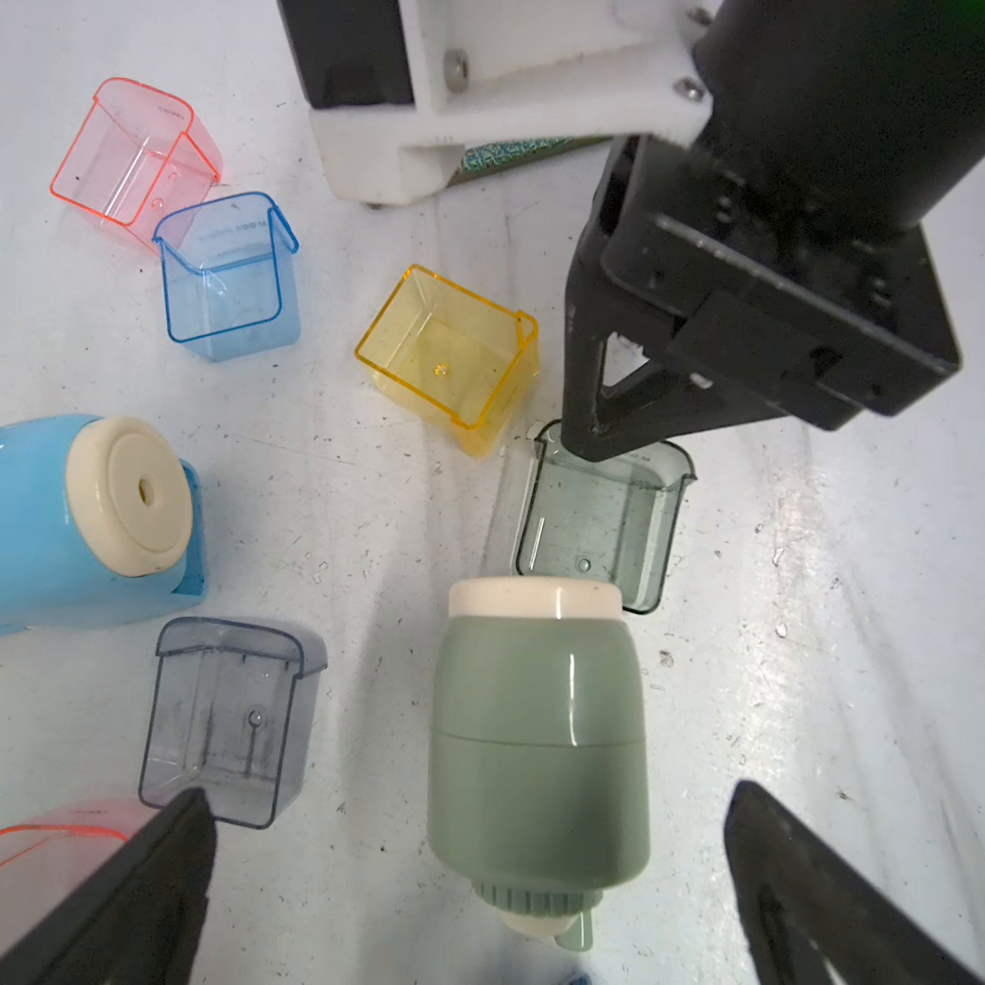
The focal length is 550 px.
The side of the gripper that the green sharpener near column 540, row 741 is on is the right.
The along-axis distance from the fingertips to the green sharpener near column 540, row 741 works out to 2.6 cm.
